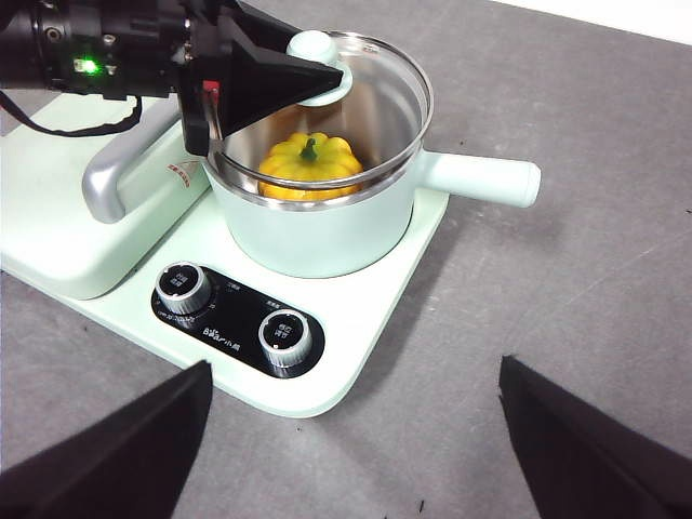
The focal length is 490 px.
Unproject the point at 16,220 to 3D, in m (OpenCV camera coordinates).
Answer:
(-0.245, -0.027, 0.355)

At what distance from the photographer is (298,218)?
0.303 m

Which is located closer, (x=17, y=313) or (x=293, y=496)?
(x=293, y=496)

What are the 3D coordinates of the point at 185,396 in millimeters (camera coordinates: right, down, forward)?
(-36, 30, 105)

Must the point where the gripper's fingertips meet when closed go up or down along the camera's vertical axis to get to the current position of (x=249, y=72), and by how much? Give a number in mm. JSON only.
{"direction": "up", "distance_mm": 133}

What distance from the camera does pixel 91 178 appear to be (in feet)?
1.090

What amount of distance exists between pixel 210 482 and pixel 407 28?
58.6cm

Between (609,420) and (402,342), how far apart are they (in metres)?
0.307

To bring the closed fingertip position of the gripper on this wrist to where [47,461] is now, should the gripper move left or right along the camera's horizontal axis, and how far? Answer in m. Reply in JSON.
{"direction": "left", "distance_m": 0.050}

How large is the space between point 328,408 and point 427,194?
19.3 centimetres

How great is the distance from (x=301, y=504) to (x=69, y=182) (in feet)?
0.955

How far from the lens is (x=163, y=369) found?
1.250 ft

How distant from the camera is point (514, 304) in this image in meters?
0.412

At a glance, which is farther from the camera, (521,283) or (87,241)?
(521,283)

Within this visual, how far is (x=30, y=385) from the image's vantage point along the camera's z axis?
0.374 metres

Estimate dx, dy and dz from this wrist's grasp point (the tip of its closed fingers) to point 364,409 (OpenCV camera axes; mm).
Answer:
(7, 83, 239)

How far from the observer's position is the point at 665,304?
41.1 cm

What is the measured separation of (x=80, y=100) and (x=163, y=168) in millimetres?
137

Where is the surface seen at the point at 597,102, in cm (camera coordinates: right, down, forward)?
(27.7, -17.8, 56.1)

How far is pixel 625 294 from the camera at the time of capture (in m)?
0.416

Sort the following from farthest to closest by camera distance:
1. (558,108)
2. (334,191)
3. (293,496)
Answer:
(558,108), (293,496), (334,191)

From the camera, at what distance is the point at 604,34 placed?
2.095 feet

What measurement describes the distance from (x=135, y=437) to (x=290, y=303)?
264 millimetres

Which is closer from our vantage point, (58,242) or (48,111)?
(58,242)

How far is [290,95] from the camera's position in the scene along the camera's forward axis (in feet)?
0.976

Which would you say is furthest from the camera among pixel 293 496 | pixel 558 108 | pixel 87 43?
pixel 558 108

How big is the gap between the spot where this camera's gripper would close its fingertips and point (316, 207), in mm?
182
